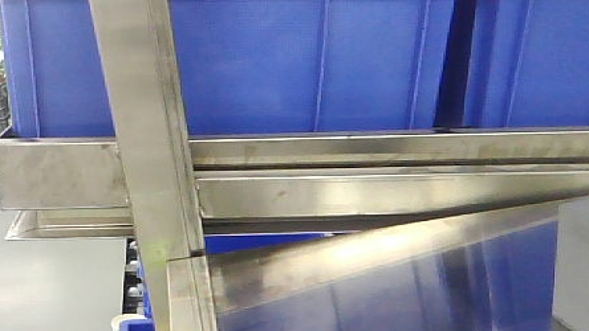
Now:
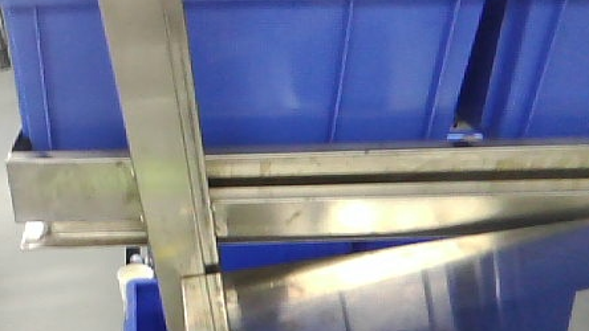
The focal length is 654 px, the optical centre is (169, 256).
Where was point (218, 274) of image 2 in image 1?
[203, 257]
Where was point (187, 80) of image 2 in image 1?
[170, 54]
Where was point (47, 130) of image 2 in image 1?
[35, 119]
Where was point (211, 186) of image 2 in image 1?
[196, 168]
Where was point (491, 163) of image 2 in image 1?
[474, 149]
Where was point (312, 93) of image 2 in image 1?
[294, 85]
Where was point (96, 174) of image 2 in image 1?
[81, 156]
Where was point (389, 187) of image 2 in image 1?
[373, 170]
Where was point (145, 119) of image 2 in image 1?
[129, 93]
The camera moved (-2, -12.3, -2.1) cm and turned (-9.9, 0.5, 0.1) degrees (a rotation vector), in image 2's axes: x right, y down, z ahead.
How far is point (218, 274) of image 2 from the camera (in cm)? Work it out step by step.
Match in image 1: (203, 257)
Lens distortion: small
With the camera's turn undone = (203, 257) rotated by (9.9, -0.5, -0.1) degrees = (198, 143)
Shift in y = 143 - 274 = -131 px
Pixels from centre = 143 - 256 = -113 px
Depth = (focal length * move down - pixels from centre * move ahead) / shift = (654 * (-12.3) - (-113) * (-2.1)) / (-131) = (-8044.2 - 237.3) / (-131) = -8281.5 / (-131) = 63.2 cm
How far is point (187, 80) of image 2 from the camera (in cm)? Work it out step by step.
Match in image 1: (170, 54)
Lens distortion: small
With the camera's turn undone = (170, 54) rotated by (9.9, -0.5, -0.1) degrees = (164, -78)
Shift in y = -78 - 80 = -158 px
Pixels from centre = -78 - 256 = -334 px
Depth = (focal length * move down - pixels from centre * move ahead) / shift = (654 * (-12.3) - (-334) * (-2.1)) / (-158) = (-8044.2 - 701.4) / (-158) = -8745.6 / (-158) = 55.4 cm
